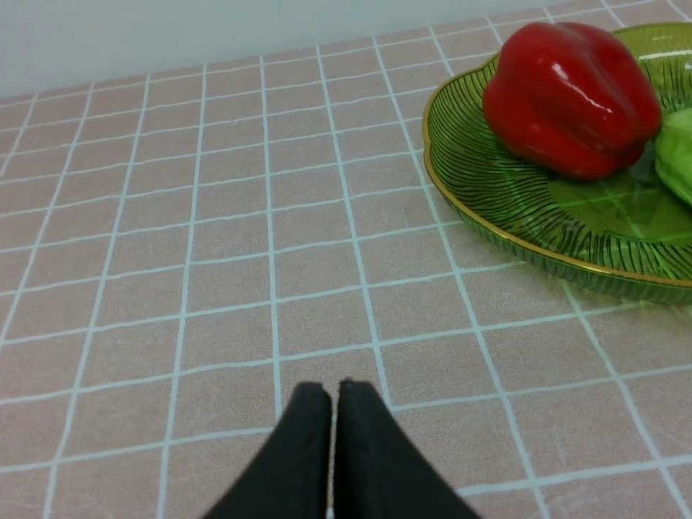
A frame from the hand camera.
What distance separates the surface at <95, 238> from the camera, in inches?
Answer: 14.9
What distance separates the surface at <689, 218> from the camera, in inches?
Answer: 13.1
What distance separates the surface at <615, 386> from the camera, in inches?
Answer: 10.9
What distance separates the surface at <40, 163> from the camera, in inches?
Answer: 17.6
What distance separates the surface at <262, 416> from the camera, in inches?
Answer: 10.9
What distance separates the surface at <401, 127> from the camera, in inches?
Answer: 17.7
